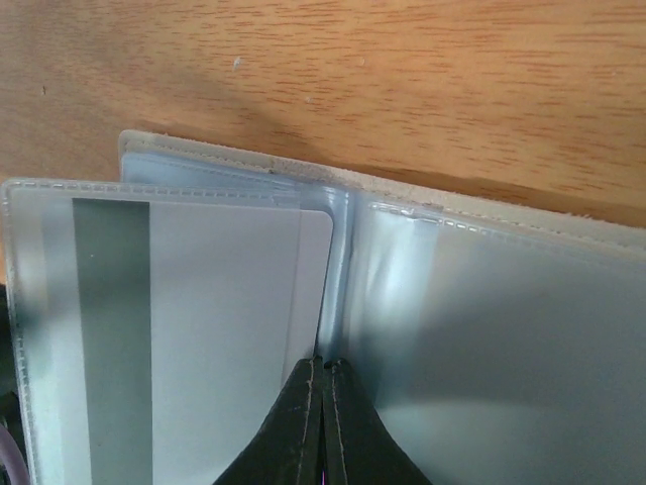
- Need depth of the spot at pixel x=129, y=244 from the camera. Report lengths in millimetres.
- 73 mm.
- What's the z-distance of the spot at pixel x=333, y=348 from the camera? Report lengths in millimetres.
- Around 93 mm.
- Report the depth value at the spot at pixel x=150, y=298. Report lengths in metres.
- Somewhere near 0.077 m.
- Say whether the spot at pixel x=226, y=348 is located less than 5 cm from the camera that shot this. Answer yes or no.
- No.
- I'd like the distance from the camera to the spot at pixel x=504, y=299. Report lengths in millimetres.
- 71 mm, roughly.
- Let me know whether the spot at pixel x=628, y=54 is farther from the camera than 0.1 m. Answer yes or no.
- No.
